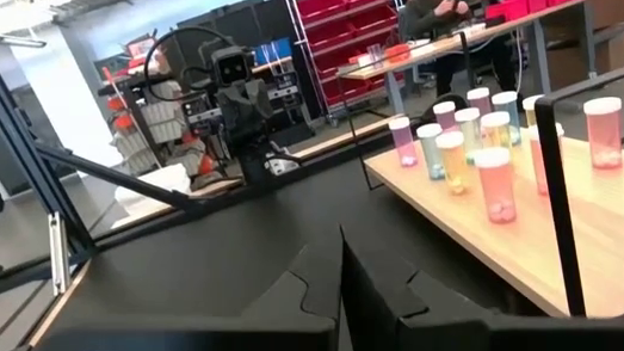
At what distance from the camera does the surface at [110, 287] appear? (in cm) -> About 57.5 centimeters.
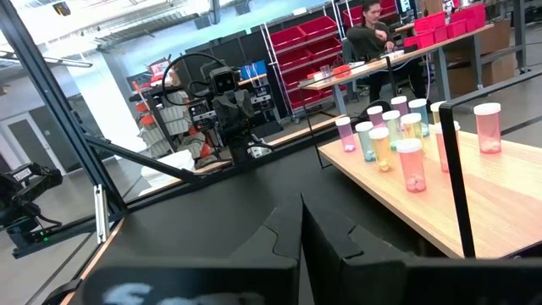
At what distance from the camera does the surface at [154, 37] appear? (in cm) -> About 430.3 centimeters.
